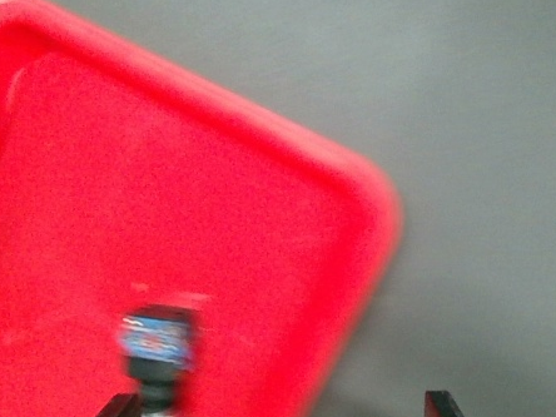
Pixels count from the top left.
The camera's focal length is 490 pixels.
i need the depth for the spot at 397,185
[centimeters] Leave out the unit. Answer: 27.4
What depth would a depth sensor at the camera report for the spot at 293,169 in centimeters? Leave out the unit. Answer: 28.3
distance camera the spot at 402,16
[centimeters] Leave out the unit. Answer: 26.7
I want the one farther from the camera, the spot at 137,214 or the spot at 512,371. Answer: spot at 137,214
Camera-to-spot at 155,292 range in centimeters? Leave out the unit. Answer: 31.0
